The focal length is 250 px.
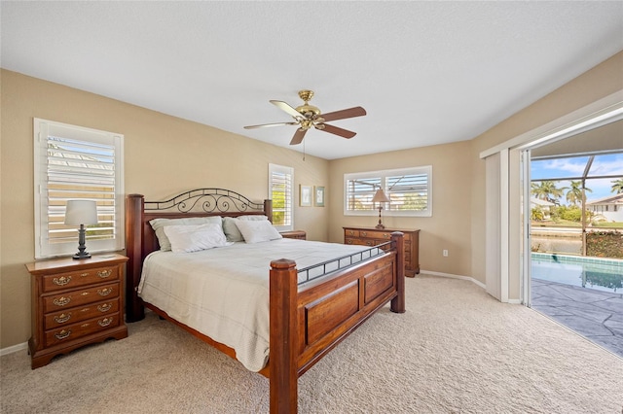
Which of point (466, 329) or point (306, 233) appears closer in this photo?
point (466, 329)

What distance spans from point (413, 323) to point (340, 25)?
303 centimetres

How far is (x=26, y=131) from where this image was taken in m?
2.44

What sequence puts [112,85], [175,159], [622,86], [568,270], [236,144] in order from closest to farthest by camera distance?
[622,86] < [112,85] < [175,159] < [236,144] < [568,270]

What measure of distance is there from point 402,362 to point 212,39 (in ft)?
9.94

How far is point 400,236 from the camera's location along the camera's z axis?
11.0ft

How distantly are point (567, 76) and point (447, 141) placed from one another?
7.97 ft

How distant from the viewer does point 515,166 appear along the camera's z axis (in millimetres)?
3459

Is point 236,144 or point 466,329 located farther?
point 236,144

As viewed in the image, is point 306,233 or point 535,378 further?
point 306,233

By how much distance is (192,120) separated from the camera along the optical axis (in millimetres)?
3768

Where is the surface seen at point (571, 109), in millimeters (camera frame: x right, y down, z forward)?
(2505, -941, 2443)

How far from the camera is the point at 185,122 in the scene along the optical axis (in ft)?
12.1

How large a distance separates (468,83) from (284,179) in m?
3.58

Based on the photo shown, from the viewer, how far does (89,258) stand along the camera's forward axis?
8.34 ft

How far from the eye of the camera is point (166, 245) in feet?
9.80

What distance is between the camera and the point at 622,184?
4.47 meters

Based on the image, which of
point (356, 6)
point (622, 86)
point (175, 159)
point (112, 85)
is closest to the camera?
point (356, 6)

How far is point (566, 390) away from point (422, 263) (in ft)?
11.1

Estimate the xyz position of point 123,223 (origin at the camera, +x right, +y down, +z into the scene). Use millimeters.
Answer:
(-2268, 193, 3059)

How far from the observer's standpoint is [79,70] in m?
2.37

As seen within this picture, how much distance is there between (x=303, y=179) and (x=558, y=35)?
4466 mm

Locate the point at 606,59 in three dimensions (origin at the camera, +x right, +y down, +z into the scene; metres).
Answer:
(2.43, -1.21, 2.09)
